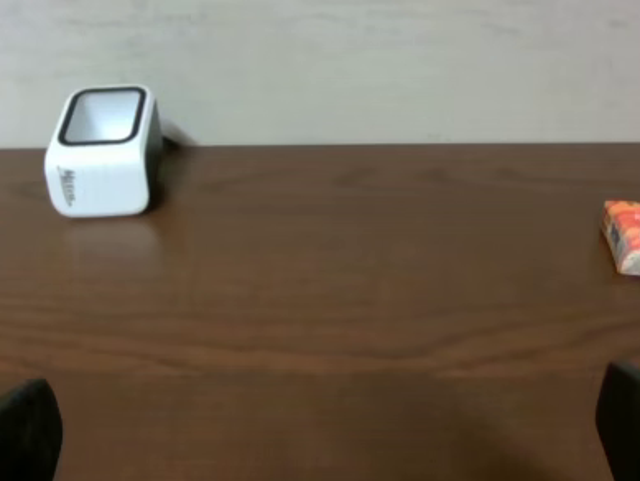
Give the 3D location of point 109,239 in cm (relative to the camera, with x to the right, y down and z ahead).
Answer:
(-18.1, -0.1, 45.8)

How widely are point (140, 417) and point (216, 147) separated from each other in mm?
380

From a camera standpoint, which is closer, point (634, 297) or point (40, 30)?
point (634, 297)

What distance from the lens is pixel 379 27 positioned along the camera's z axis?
1.788 ft

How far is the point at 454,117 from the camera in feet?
1.952

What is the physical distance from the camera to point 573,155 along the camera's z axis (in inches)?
22.79

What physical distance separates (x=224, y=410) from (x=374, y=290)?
14.1 centimetres

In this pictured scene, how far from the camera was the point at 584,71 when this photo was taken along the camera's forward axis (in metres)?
0.564

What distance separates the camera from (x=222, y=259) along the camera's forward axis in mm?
428

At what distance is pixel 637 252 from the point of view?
387 mm

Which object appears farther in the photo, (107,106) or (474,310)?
(107,106)

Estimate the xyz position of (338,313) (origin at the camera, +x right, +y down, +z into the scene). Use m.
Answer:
(0.013, 0.050, 0.371)

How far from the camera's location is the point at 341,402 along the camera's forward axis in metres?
0.307

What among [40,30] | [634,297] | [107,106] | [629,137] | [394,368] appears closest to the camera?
[394,368]

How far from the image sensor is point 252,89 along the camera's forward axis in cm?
58.4

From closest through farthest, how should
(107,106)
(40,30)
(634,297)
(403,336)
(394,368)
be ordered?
(394,368)
(403,336)
(634,297)
(107,106)
(40,30)

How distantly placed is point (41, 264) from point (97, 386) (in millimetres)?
156

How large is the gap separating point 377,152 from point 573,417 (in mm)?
366

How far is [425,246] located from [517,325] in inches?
4.17

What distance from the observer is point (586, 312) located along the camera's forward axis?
1.202 feet

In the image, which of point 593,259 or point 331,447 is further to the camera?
point 593,259

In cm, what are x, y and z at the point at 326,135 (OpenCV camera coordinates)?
(0.8, -12.0, 61.1)

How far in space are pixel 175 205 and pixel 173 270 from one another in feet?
0.358
